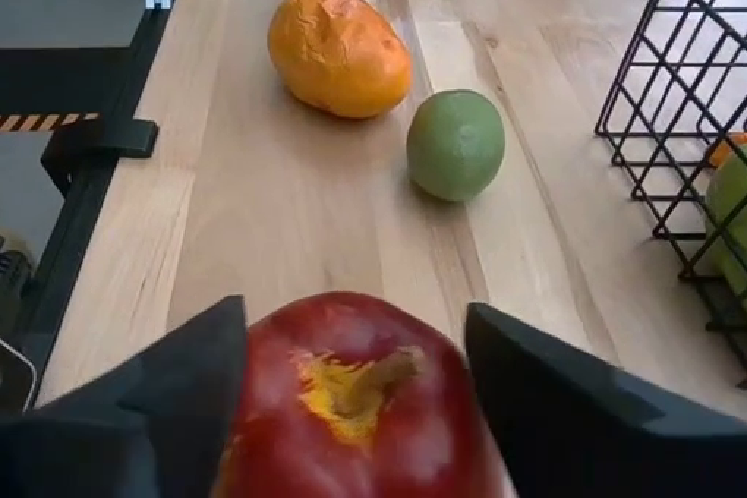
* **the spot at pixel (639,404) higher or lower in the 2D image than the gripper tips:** lower
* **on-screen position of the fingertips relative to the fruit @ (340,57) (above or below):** below
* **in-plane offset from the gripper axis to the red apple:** left by 2 millimetres, then down by 11 millimetres
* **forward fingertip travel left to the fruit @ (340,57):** 167 millimetres
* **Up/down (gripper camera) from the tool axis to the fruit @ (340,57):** up
